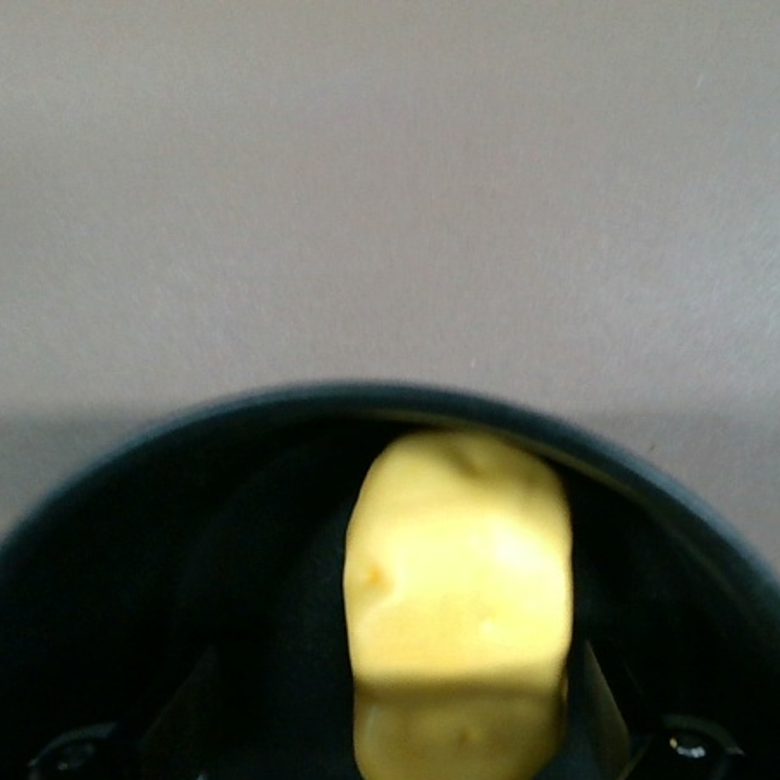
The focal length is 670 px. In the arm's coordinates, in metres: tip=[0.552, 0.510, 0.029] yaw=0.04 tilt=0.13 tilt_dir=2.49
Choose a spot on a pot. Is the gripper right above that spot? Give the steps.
Pot: at (99, 569)
Going straight down, the gripper lands at: (402, 658)
Gap right in the image ≈ -0.067 m
Gap up in the image ≈ 0.026 m
Image right, in the arm's axes = (cos(yaw), sin(yaw)) = (cos(0.04), sin(0.04)) = (0.999, 0.040)
Image up, in the arm's axes = (-sin(yaw), cos(yaw)) = (-0.040, 0.999)
Move = gap right × image right + gap up × image up = -0.067 × (0.999, 0.040) + 0.026 × (-0.040, 0.999) = (-0.068, 0.023) m
Goal = tip + move = (0.552, 0.510) + (-0.068, 0.023) = (0.484, 0.533) m
Length of the move = √((-0.068)² + 0.023²) = 0.072 m
Lined up (within 0.02 m)? 0.072 ≥ 0.02, so no
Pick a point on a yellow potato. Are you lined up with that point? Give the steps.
Yellow potato: at (457, 594)
Going straight down, the gripper lands at: (402, 658)
Gap right in the image ≈ 0.015 m
Gap up in the image ≈ 0.022 m
Image right, in the arm's axes = (cos(yaw), sin(yaw)) = (cos(0.04), sin(0.04)) = (0.999, 0.040)
Image up, in the arm's axes = (-sin(yaw), cos(yaw)) = (-0.040, 0.999)
Move = gap right × image right + gap up × image up = 0.015 × (0.999, 0.040) + 0.022 × (-0.040, 0.999) = (0.014, 0.023) m
Goal = tip + move = (0.552, 0.510) + (0.014, 0.023) = (0.566, 0.533) m
Length of the move = √(0.014² + 0.023²) = 0.027 m
Lined up (within 0.02 m)? 0.027 ≥ 0.02, so no
